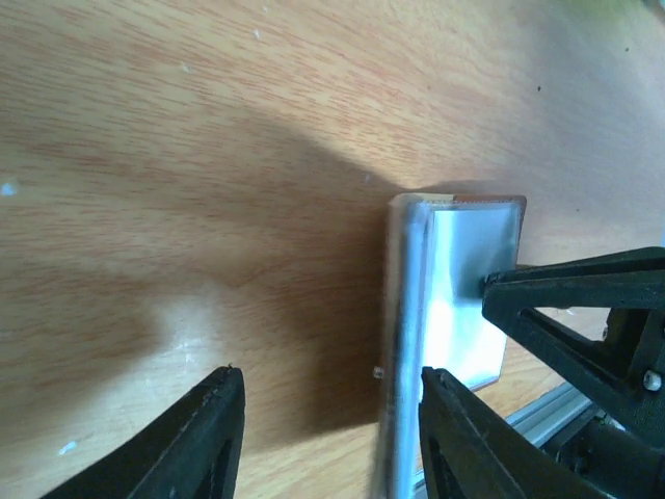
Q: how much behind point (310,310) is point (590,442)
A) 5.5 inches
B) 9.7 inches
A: B
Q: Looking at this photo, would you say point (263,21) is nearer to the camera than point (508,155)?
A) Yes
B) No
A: A
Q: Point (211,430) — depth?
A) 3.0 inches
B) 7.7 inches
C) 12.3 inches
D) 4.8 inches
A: A
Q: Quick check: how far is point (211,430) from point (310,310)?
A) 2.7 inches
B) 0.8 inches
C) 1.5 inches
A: A
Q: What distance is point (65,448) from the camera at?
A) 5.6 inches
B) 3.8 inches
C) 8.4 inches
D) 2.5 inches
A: B
